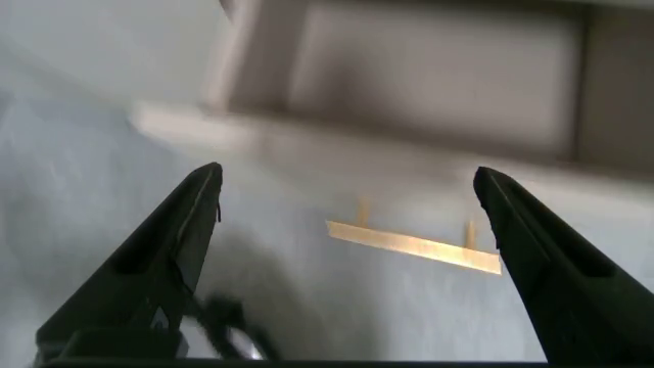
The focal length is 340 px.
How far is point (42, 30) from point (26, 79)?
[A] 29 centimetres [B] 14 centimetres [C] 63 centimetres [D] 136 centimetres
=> [A]
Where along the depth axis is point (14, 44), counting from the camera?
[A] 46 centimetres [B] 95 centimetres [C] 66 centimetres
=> [A]
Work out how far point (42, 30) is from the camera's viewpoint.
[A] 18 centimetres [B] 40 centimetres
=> [B]
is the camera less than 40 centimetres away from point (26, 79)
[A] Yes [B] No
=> [B]
